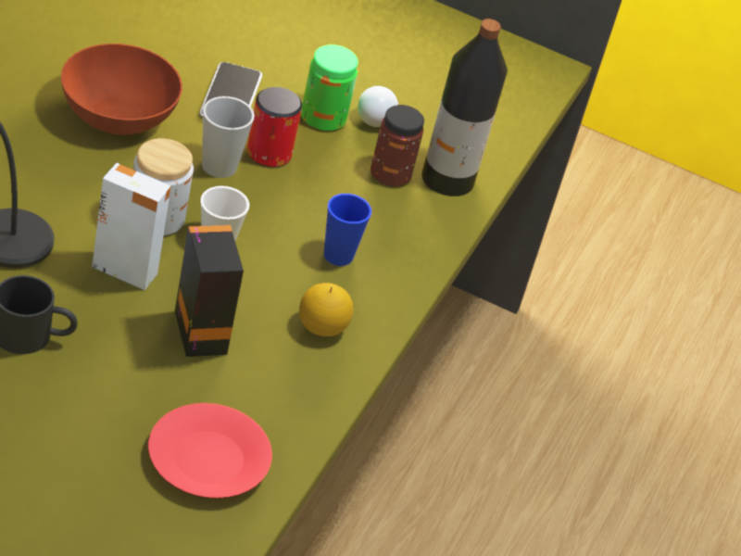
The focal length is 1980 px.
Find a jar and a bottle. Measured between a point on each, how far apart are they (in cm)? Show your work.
Jar: pixel (397, 145), depth ≈ 311.4 cm
Bottle: pixel (466, 114), depth ≈ 307.3 cm
Offset across the image ≈ 11.5 cm
Depth offset = 311.4 − 307.3 = 4.1 cm
Distance = √(offset across the image² + depth offset²) = √(11.5² + 4.1²) = 12.2 cm
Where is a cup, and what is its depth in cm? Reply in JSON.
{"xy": [224, 208], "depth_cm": 300.6}
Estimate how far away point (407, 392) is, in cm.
372.0
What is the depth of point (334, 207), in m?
2.996
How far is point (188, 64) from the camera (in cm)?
330.8
